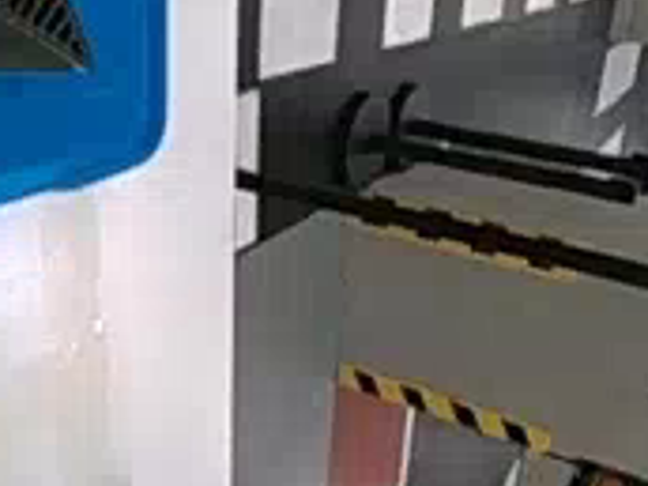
1. depth from camera for the surface at (476, 393)
I need it in centimetres. Leave out the unit.
268
2. The surface at (386, 325) vs the surface at (472, 88), which is nearer the lens?
surface at (386, 325)
3. distance camera the surface at (563, 310)
I need it in centimetres. Leave out the unit.
246
4. What's the 3D distance the surface at (386, 325) to the surface at (356, 416)? I need it in centimetres. Leave out the unit.
64
